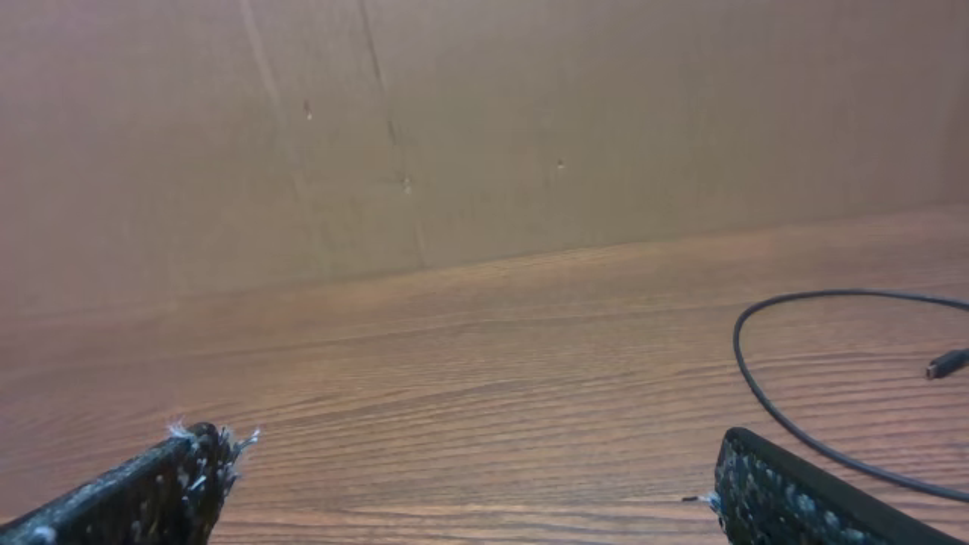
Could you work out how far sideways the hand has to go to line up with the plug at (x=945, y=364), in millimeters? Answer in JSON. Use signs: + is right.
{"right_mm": 318}
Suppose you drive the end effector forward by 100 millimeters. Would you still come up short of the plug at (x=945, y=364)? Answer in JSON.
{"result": true}
